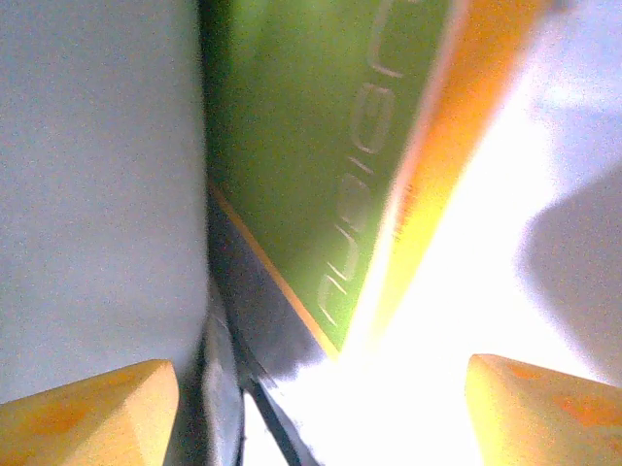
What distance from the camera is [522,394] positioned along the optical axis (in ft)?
0.229

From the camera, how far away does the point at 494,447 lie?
0.080 meters

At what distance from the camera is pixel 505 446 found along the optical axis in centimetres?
7.5

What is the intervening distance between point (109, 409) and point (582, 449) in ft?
0.247

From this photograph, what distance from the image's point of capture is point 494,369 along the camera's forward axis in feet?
0.261

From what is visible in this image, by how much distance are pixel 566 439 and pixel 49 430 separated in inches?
3.28

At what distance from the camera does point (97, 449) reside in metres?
0.062

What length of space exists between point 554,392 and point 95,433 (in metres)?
0.080

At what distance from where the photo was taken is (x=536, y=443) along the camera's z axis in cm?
6.5

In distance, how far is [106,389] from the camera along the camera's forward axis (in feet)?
0.244

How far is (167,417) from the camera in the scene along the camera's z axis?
90 mm

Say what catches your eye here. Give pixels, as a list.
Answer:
- green book (311, 136)

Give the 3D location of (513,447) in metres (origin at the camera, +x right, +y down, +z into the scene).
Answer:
(0.039, 0.040, 0.072)

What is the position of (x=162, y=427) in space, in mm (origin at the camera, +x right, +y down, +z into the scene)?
(-34, 44, 87)
